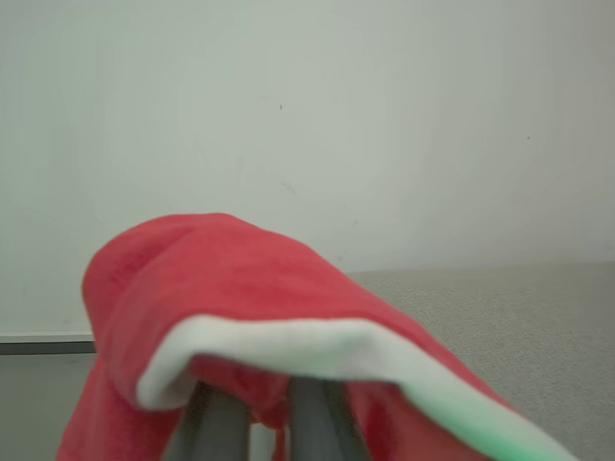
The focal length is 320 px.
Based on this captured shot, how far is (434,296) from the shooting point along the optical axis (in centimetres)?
42.7

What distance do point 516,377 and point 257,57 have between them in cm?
61.7

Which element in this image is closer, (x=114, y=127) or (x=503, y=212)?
(x=114, y=127)

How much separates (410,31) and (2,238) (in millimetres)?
947

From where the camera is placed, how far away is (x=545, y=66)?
68.6 centimetres

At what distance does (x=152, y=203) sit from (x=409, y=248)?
60.1 cm

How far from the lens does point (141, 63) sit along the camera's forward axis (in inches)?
22.20

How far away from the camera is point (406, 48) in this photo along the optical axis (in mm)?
633

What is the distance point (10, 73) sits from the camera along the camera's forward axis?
526 millimetres

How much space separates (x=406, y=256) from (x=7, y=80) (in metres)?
0.907

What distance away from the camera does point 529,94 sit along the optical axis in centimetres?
70.1

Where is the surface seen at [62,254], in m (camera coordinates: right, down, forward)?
(-0.555, 0.052, 0.649)

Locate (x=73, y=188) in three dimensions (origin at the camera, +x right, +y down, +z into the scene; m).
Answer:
(-0.488, -0.090, 0.610)

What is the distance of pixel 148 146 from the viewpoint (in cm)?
61.1

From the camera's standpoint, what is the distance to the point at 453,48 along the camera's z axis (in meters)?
0.646

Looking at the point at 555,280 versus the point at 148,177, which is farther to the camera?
the point at 148,177

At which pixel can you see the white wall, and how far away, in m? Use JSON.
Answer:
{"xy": [275, 128], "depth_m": 0.642}

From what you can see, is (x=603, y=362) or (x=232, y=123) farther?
(x=232, y=123)
